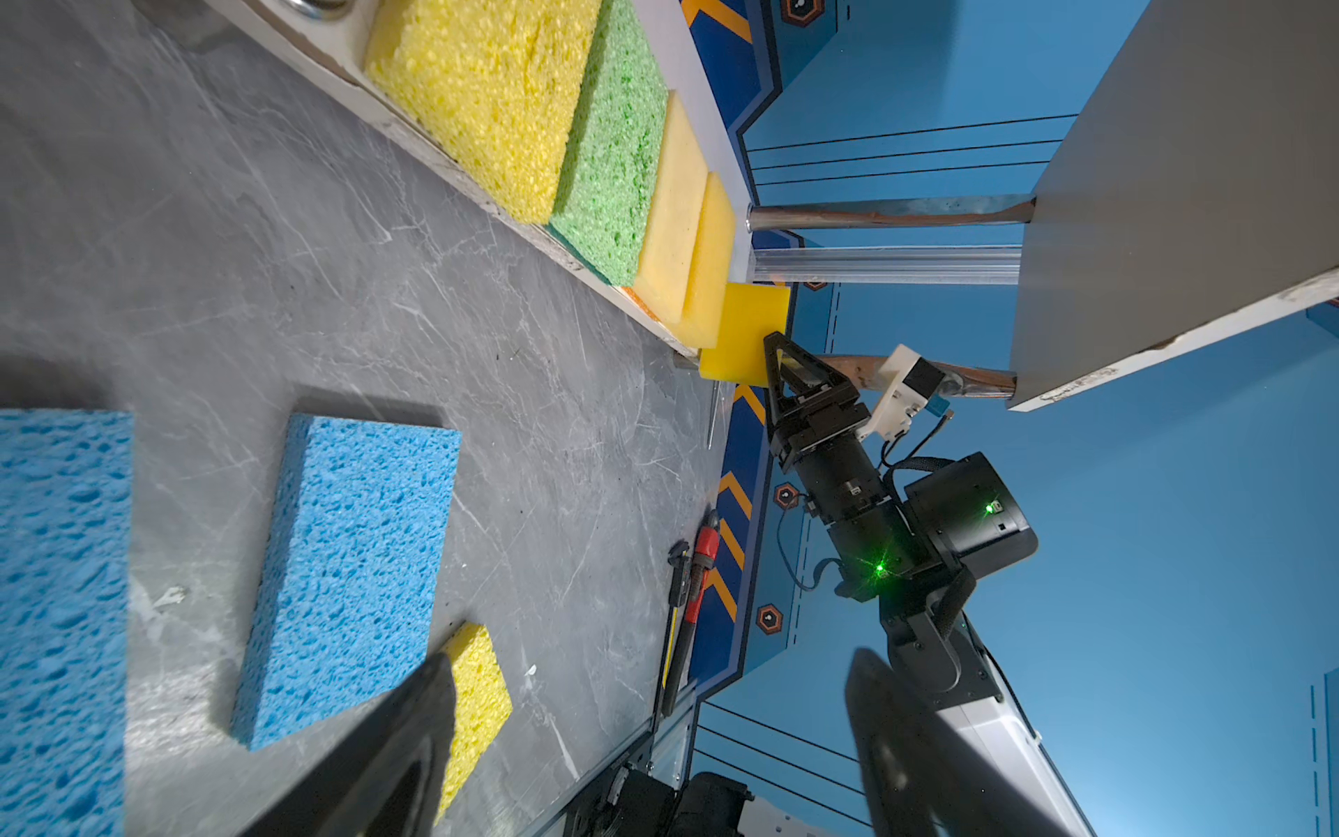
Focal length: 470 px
the blue sponge near (341, 620) measured width ... 3.1 inches
camera depth of the small yellow sponge near (694, 329) ... 13.9 inches
the blue sponge near (341, 620) z distance from camera ... 7.9 inches
